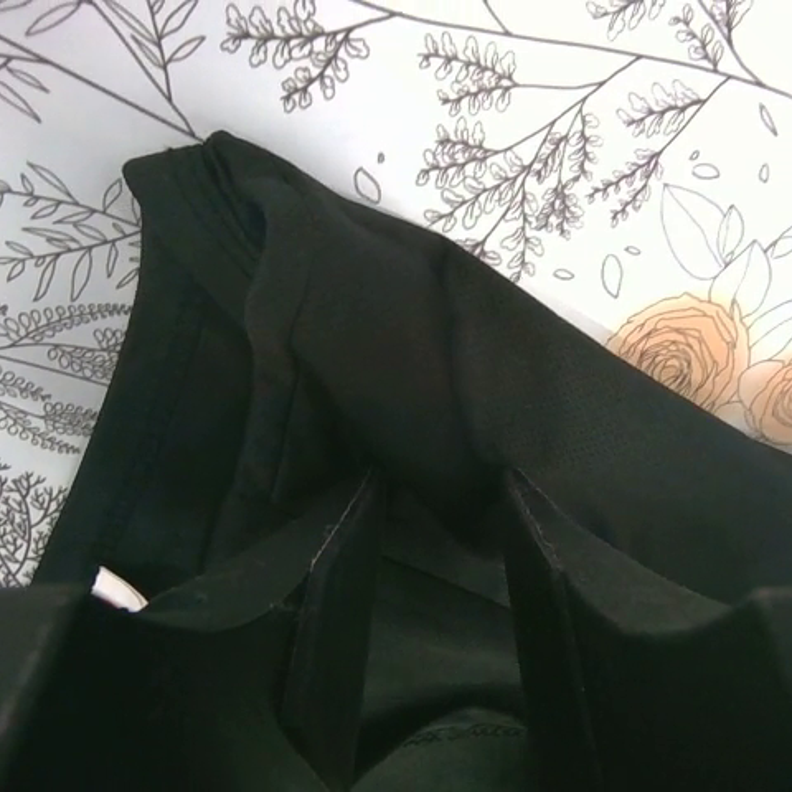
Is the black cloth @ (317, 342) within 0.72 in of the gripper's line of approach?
no
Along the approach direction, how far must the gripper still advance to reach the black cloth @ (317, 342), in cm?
About 1.1 cm.
